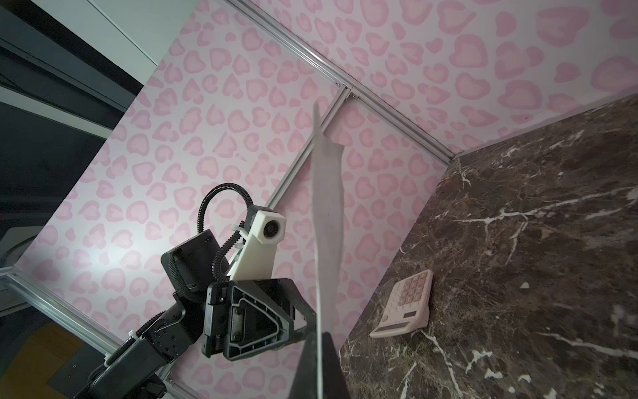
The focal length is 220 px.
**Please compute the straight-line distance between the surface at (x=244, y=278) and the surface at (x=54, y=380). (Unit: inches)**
The segment joining the surface at (x=244, y=278) and the surface at (x=54, y=380) has a length of 39.5 in.

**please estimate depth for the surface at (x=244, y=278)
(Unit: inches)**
The surface at (x=244, y=278) sits 9.7 in from the camera.

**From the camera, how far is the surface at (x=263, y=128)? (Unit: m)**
The surface at (x=263, y=128) is at a depth of 0.737 m.

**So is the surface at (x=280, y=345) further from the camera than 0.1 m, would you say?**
Yep.

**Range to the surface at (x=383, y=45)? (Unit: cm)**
From where the picture was taken, the surface at (x=383, y=45) is about 54.8 cm away.

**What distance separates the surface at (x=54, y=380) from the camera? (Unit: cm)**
Relative to the camera, the surface at (x=54, y=380) sits at a depth of 71.4 cm.

